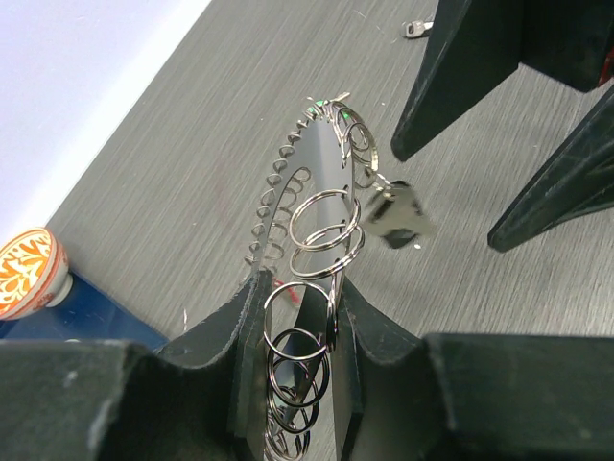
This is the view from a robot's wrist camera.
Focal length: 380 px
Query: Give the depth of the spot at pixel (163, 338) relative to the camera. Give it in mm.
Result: 376 mm.
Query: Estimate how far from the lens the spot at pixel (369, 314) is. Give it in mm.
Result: 96 mm.
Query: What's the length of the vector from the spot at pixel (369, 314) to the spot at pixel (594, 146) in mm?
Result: 88 mm.
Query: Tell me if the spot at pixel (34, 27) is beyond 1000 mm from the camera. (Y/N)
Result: N.
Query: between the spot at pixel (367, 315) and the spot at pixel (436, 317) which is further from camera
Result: The spot at pixel (436, 317).
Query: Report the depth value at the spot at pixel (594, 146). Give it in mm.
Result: 114 mm.
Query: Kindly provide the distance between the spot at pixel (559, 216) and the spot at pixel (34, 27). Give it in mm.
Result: 631 mm.
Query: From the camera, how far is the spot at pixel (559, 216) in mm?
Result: 134 mm.
